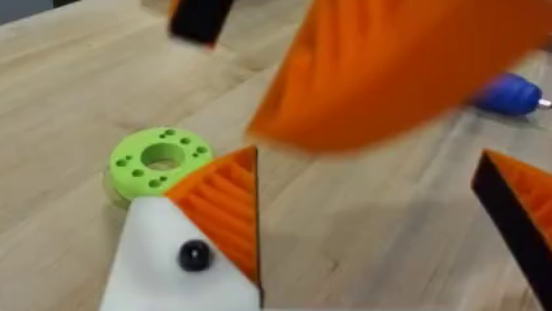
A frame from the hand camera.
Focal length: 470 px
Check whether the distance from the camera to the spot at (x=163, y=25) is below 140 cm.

Yes

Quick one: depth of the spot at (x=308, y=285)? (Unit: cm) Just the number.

35

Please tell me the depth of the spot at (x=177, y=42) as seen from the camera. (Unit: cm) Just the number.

61

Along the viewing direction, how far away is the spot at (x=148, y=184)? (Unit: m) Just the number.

0.38

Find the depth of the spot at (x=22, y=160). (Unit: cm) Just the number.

41

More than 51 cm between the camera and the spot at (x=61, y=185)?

No

